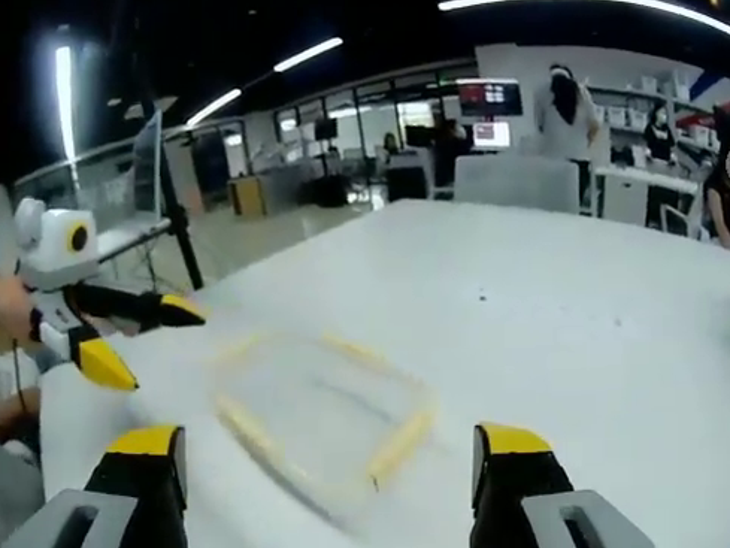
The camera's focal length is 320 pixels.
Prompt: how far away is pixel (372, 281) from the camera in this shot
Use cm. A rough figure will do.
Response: I'd say 54cm.

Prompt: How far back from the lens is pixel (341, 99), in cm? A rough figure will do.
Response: Roughly 504cm from the viewpoint.

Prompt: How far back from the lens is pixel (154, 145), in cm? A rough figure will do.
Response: It's 52cm away.

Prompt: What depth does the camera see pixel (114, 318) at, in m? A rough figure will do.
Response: 0.23m, roughly.

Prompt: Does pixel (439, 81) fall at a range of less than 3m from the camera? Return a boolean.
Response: False

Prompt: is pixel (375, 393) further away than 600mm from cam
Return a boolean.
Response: False

